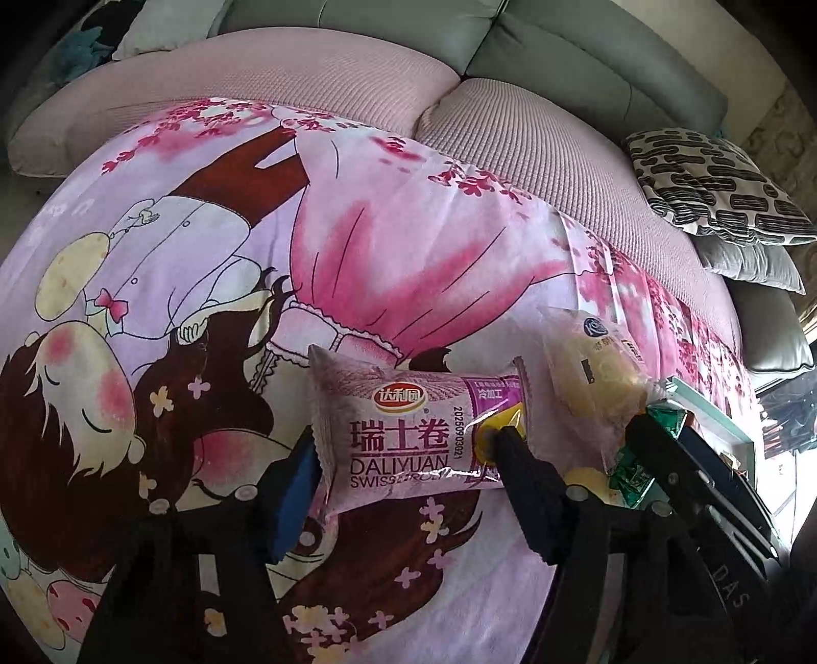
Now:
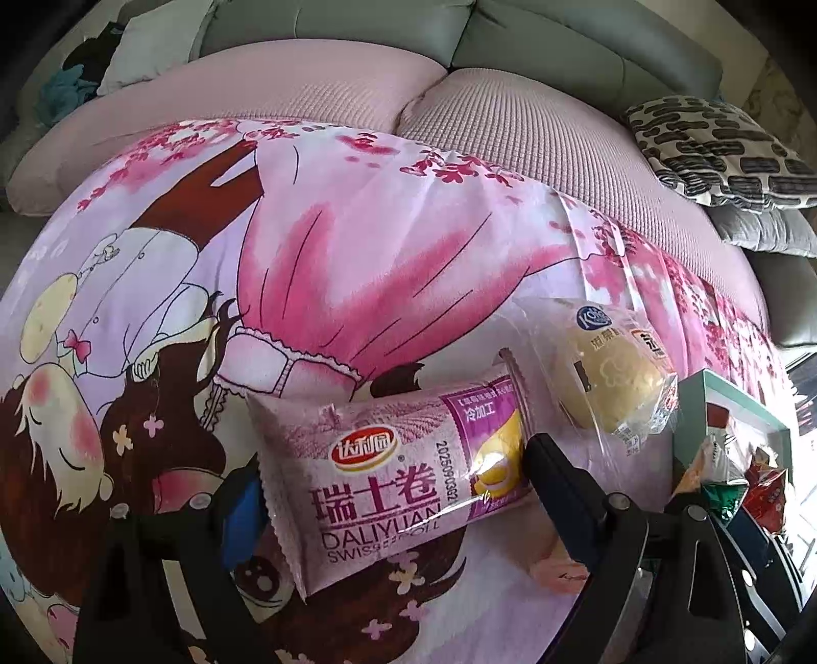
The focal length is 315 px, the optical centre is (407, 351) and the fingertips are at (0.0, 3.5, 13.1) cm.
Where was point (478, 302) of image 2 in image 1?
[493, 302]
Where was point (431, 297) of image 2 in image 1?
[456, 294]
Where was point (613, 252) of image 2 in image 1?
[602, 270]
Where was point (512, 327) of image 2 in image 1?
[522, 330]
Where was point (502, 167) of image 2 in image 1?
[512, 183]
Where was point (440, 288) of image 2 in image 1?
[463, 287]
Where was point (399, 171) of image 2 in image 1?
[427, 179]
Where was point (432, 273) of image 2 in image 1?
[457, 274]
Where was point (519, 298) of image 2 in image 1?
[525, 303]
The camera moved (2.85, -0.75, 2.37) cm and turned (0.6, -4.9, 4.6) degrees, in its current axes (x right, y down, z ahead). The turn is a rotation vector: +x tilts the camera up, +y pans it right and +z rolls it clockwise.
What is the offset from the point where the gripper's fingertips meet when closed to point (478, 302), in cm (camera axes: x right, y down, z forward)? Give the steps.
Same point in image 1: (493, 302)
Lens distortion: small
Without the rotation = (493, 302) rotated by (-0.6, 4.9, -4.6) degrees = (518, 296)
Disparity in x = 518 − 478 = 40 px
Pixels from centre = 518 − 407 = 111 px
Depth = (focal length × move right − pixels from centre × move ahead) / disparity = (315 × 2.85 − 111 × 2.37) / 40 = (897.75 − 263.07) / 40 = 634.68 / 40 = 15.9 cm
Right of the camera ≈ 3.7 cm
Down from the camera ≈ -2.6 cm
From the fingertips = (right, down, depth) − fingertips = (3.7, -2.6, 15.9) − (0.0, 3.5, 13.1) = (3.7, -6.1, 2.8) cm
Would closing now pinch that exact spot? no
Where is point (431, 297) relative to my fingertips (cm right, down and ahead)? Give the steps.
Same point in image 1: (456, 294)
Lens distortion: small
Without the rotation = (456, 294) rotated by (-0.6, 4.9, -4.6) degrees = (479, 292)
Disparity in x = 479 − 431 = 48 px
Pixels from centre = 479 − 407 = 72 px
Depth = (focal length × move right − pixels from centre × move ahead) / disparity = (315 × 2.85 − 72 × 2.37) / 48 = (897.75 − 170.64) / 48 = 727.11 / 48 = 15.1 cm
Right of the camera = (x − centre x) × depth / focal length = (431 − 407) × 15.1 / 315 = 1.2 cm
Down from the camera = (y − centre y) × depth / focal length = (297 − 351) × 15.1 / 315 = -2.6 cm
From the fingertips = (right, down, depth) − fingertips = (1.2, -2.6, 15.1) − (0.0, 3.5, 13.1) = (1.2, -6.1, 2.0) cm
Would closing now pinch that exact spot? no
